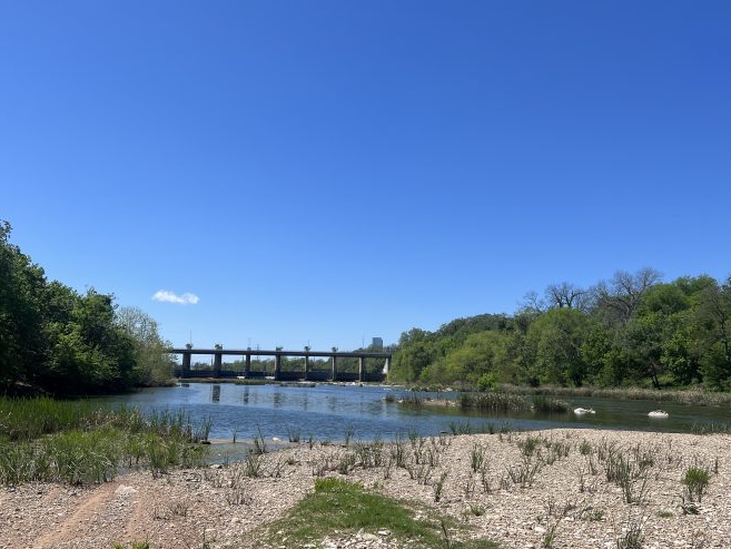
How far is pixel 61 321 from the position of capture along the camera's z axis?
250ft

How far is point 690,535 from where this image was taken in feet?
37.3

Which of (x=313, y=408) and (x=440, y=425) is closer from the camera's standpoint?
(x=440, y=425)

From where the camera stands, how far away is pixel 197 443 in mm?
26064

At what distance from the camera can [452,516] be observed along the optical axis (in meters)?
13.0

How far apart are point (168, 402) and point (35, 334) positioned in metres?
14.1

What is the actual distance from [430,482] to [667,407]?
55.0 m

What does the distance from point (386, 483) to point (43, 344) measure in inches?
2222

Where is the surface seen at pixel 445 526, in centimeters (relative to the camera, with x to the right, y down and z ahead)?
(164, 514, 1184)

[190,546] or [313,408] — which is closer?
[190,546]

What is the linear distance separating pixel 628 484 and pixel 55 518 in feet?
45.4

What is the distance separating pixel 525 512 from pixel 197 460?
12.3 m

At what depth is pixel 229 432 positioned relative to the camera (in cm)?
3408

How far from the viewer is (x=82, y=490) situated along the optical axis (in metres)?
16.2

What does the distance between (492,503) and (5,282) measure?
48.5m

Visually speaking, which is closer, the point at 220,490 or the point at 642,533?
the point at 642,533

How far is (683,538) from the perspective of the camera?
1116 centimetres

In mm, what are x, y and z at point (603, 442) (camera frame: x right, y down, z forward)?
(10552, 7454, 25630)

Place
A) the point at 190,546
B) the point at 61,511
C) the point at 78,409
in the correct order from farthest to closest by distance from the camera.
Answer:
the point at 78,409, the point at 61,511, the point at 190,546

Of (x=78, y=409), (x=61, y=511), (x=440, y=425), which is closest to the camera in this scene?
(x=61, y=511)

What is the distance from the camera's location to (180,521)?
12860mm

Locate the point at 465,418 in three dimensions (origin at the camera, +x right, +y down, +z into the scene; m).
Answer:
(8.27, 11.85, 48.00)

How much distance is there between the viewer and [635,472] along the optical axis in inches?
710
